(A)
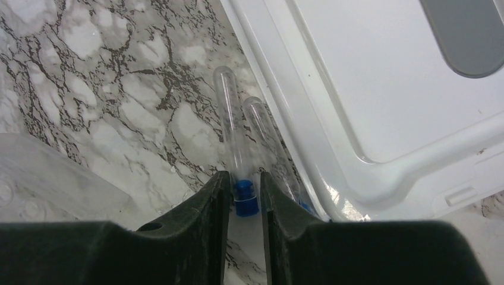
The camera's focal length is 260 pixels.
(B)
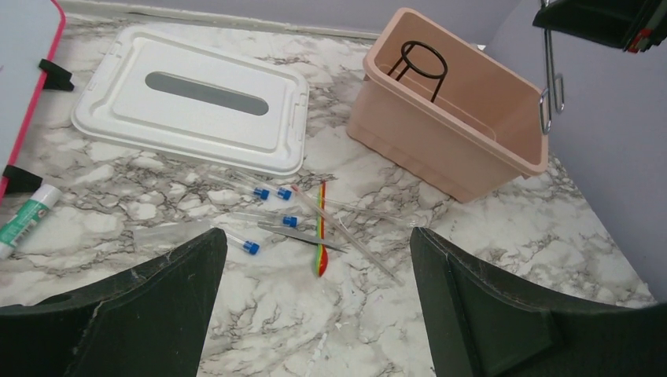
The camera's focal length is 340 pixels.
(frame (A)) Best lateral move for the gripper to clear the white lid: left.
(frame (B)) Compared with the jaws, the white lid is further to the left in the image.
